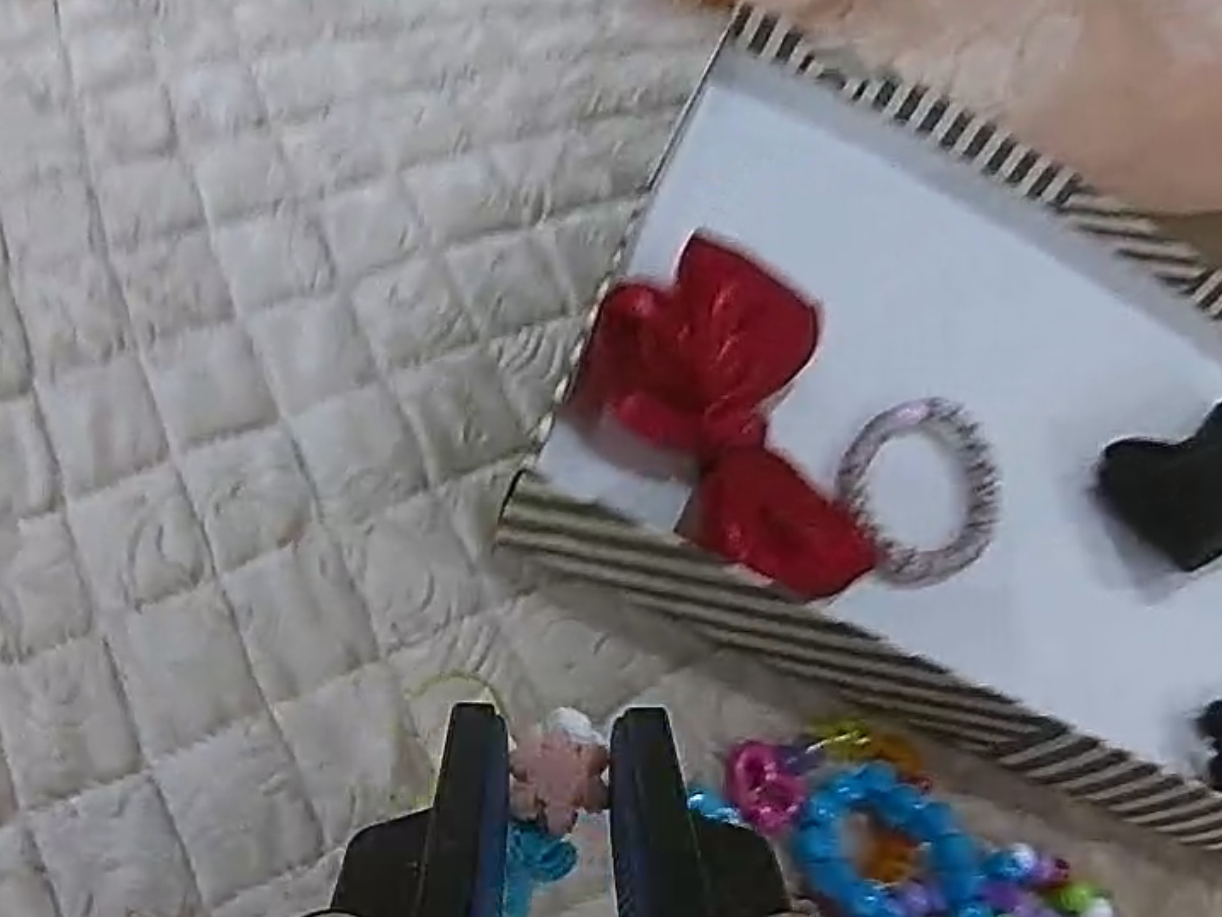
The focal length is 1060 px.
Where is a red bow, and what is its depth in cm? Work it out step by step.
Pixel: (682, 367)
Edge pixels: (652, 285), (865, 575)
Apparent size = √((865 - 652)² + (575 - 285)²) = 360 px
Physical size ≈ 9.7 cm
Depth = focal length × physical size / apparent size = 1060 × 9.7 / 360 = 28.6 cm
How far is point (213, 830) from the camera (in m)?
0.212
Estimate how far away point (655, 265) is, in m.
0.321
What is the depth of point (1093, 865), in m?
0.261
